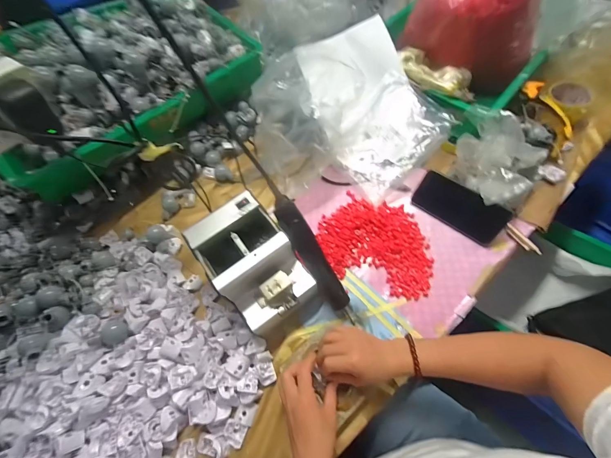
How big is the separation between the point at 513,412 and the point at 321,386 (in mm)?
951

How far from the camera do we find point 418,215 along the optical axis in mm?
564

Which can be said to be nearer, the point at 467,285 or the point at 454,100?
the point at 467,285

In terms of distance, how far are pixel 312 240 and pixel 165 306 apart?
0.291 m

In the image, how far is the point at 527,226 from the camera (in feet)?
1.748

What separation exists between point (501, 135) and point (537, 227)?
0.629 ft

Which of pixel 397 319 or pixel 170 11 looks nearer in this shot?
pixel 397 319

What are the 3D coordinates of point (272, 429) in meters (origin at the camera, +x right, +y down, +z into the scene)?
(-0.051, 0.312, 0.430)

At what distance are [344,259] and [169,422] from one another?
38.4 centimetres

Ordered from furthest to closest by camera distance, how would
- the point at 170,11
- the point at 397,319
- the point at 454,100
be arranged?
the point at 170,11, the point at 454,100, the point at 397,319

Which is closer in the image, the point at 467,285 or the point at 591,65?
the point at 467,285

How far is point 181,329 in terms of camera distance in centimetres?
47.6

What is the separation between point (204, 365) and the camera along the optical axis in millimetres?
438

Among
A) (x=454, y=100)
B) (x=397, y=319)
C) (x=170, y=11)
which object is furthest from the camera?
(x=170, y=11)

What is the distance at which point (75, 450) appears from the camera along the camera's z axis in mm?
391

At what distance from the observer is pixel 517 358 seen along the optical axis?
34.6 centimetres

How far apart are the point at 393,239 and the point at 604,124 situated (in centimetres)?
63.4

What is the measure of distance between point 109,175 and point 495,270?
836mm

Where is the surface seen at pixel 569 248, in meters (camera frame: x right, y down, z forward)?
(0.800, 0.059, 0.837)

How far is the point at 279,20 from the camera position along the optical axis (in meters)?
0.729

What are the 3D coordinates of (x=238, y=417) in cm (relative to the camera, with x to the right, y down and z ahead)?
(-10.3, 29.1, 42.6)

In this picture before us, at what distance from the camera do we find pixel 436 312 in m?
0.479

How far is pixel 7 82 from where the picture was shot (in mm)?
371
